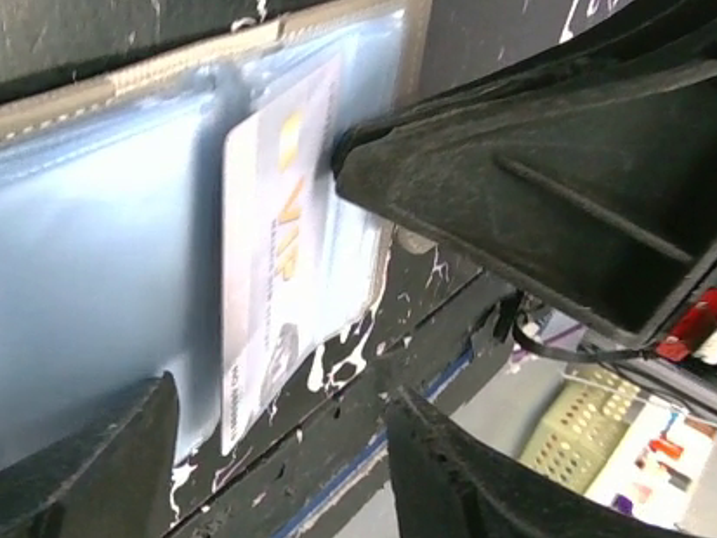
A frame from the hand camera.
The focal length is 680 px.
(1) How much distance separates the camera from the spot at pixel (714, 61)? Answer in a sentence.
Solution: The estimated depth of the spot at pixel (714, 61) from the camera is 140 mm.
(2) Depth of the spot at pixel (167, 127) from the viewer? Answer in a sentence.
Solution: Along the camera's viewing axis, the spot at pixel (167, 127) is 114 mm out.
(3) At what distance from the camera does the spot at pixel (384, 377) appear? Answer in a sentence.
Solution: The spot at pixel (384, 377) is at a depth of 305 mm.
(4) At what distance from the camera does the spot at pixel (578, 59) appear? Answer in a sentence.
Solution: The distance between the lens and the spot at pixel (578, 59) is 167 mm.
(5) How far does the camera sit from the spot at pixel (664, 262)? Answer in a sentence.
Solution: The camera's distance to the spot at pixel (664, 262) comes out to 162 mm.
(6) Work out how far the spot at pixel (474, 259) is from the camera's viewpoint. Answer in a sentence.
Solution: Measured from the camera, the spot at pixel (474, 259) is 163 mm away.
(7) The spot at pixel (676, 127) is how far from the camera? Answer in a sentence.
Solution: By my estimate, the spot at pixel (676, 127) is 153 mm from the camera.
